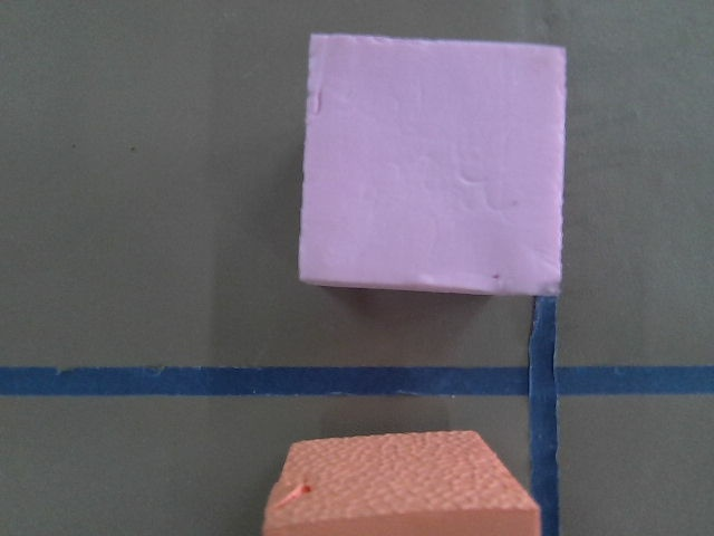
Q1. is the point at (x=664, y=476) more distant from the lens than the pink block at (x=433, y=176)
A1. Yes.

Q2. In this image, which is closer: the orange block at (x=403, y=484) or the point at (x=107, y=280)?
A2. The orange block at (x=403, y=484) is in front.

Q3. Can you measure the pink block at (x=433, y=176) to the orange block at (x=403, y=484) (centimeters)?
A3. Estimated: 7.3 centimeters.

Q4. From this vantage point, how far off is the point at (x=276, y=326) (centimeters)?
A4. The point at (x=276, y=326) sits about 17.9 centimeters away.

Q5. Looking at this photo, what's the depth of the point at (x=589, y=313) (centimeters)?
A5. Somewhere near 18.1 centimeters.

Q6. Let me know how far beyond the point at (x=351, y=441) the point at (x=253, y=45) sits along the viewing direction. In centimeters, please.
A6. 3.0 centimeters farther.

